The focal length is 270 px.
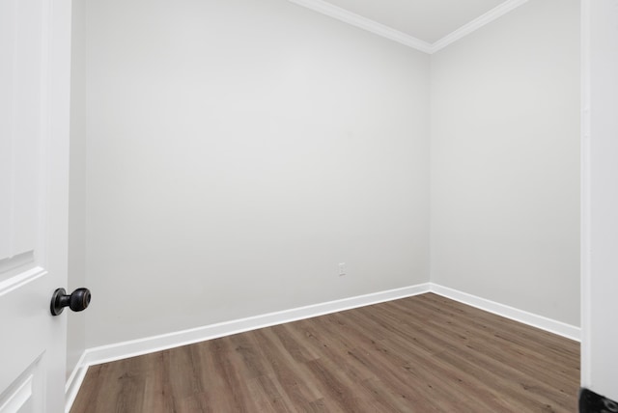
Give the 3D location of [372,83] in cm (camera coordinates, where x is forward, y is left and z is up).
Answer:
(301, -70, 136)

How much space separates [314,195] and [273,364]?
147 centimetres

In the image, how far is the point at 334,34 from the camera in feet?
9.07

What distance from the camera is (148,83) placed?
6.63ft

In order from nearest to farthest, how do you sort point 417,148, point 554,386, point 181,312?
point 554,386
point 181,312
point 417,148

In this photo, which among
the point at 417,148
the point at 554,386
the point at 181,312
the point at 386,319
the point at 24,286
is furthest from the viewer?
the point at 417,148

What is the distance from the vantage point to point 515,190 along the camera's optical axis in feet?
8.56

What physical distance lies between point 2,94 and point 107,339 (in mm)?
2031

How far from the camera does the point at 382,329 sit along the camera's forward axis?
238 cm

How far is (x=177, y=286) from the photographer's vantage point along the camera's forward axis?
2.11 meters

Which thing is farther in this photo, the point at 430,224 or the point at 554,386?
the point at 430,224

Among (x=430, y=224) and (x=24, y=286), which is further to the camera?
(x=430, y=224)

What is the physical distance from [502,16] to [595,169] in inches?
116

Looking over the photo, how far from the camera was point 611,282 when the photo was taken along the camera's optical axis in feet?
2.11

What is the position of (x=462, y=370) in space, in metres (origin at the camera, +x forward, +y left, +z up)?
(1.81, -1.02, -1.09)

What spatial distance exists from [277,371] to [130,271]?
126 cm

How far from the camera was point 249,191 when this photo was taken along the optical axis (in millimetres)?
2373

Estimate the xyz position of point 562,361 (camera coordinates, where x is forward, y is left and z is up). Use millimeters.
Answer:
(1902, -1769, -1081)

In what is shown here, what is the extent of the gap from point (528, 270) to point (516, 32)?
7.39ft

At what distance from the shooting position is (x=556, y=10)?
7.63ft

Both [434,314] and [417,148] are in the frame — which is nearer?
[434,314]

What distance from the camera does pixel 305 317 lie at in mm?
2590

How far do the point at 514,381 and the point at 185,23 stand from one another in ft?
11.1
